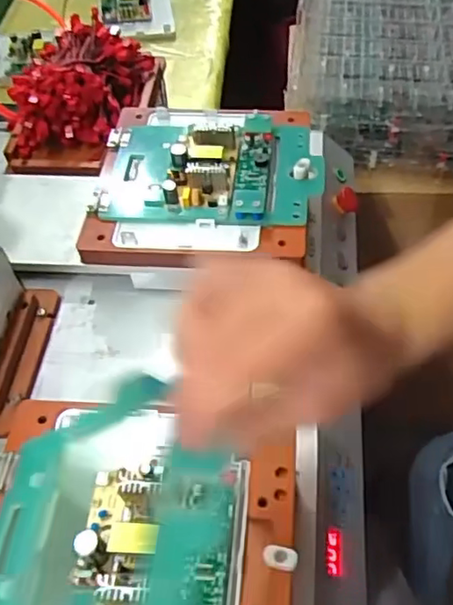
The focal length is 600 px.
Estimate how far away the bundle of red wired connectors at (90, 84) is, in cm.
67.5
